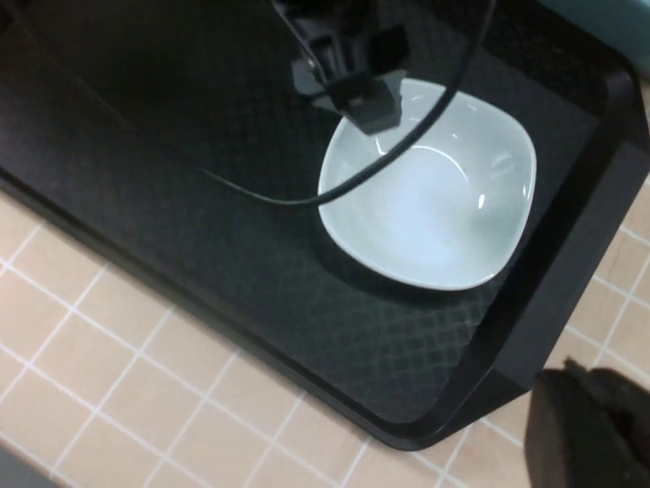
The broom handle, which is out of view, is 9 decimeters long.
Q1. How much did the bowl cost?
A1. The photo can't tell me that.

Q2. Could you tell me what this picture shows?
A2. A glossy white bowl sits in a black tray on a beige tiled surface, with a dark cable and parts of black equipment in view.

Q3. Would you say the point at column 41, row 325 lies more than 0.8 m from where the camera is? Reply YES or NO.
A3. NO

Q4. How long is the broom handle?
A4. 9 decimeters

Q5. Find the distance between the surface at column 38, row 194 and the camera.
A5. 0.387 m

